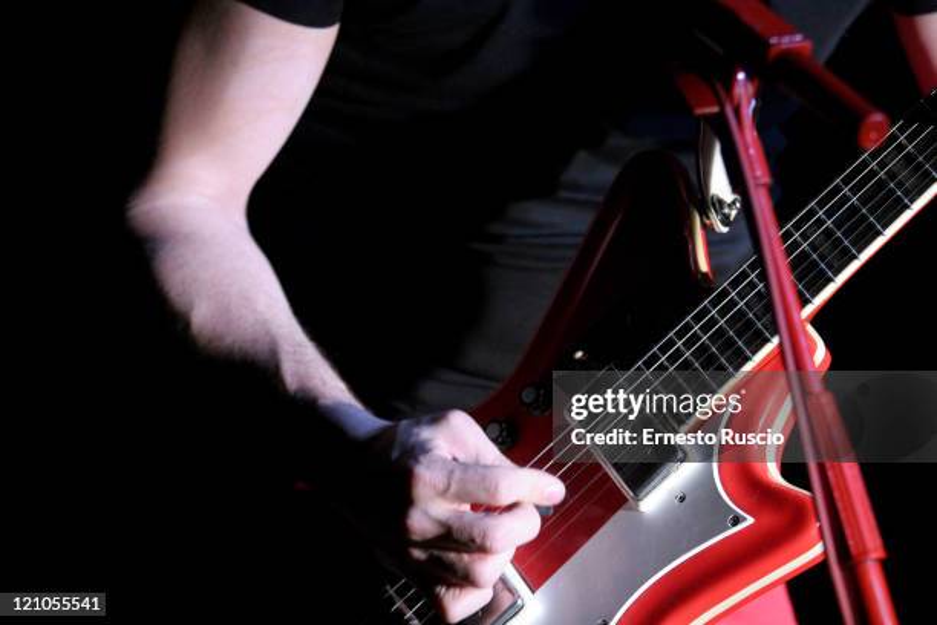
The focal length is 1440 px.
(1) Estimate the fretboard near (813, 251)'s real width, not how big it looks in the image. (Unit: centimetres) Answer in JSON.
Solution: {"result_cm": 5.2}
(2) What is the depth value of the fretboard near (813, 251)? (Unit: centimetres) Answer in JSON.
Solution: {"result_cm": 95.2}
